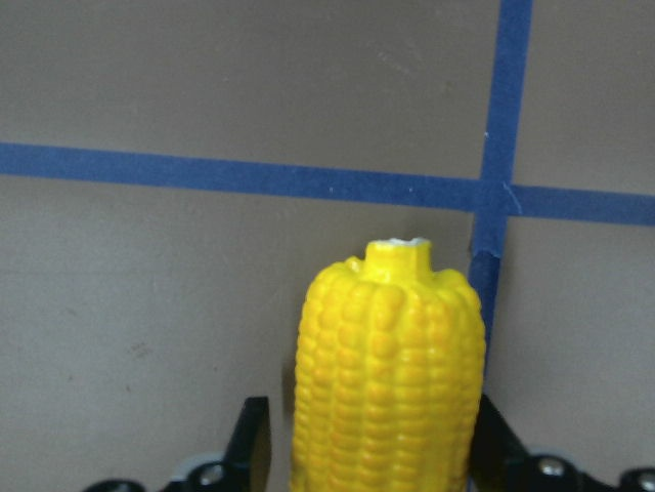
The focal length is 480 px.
Q1. ok so the surface at (251, 159) and the surface at (423, 324), which one is further away from the camera in this shot
Options: the surface at (423, 324) | the surface at (251, 159)
A1. the surface at (251, 159)

Q2. Distance of the surface at (556, 243) from the lens?
Options: 0.071 m | 0.151 m
A2. 0.151 m

Q3. Report the depth value at the surface at (132, 462).
Options: 0.109 m | 0.162 m
A3. 0.162 m

